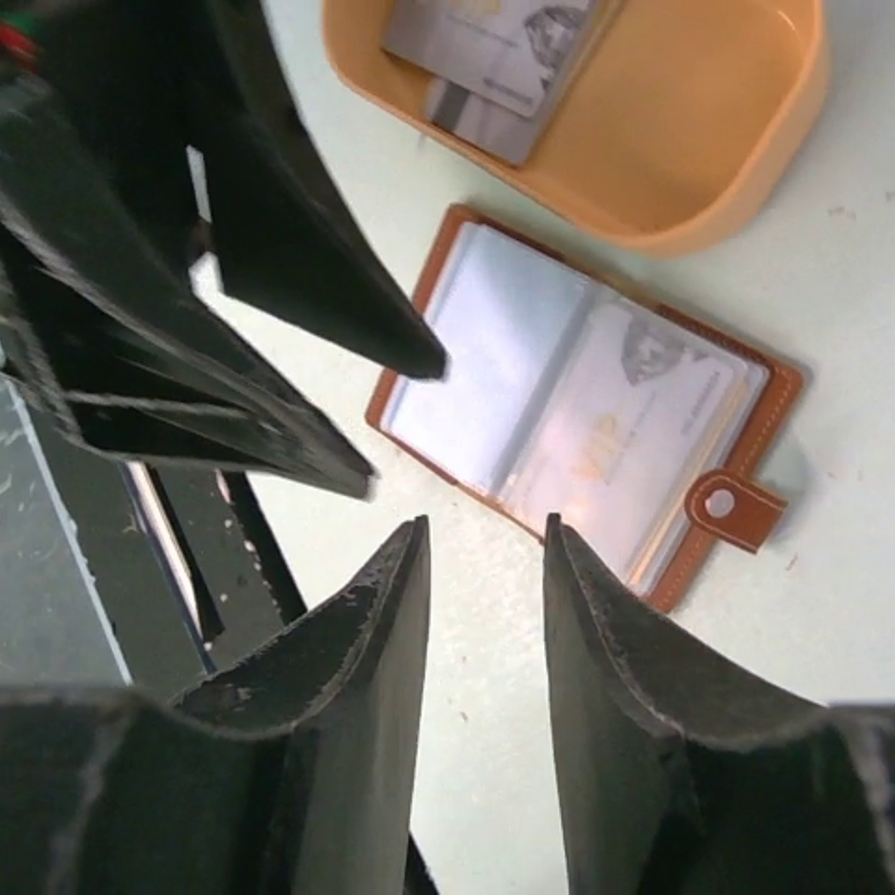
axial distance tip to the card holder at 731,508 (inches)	2.7
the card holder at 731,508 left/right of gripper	right
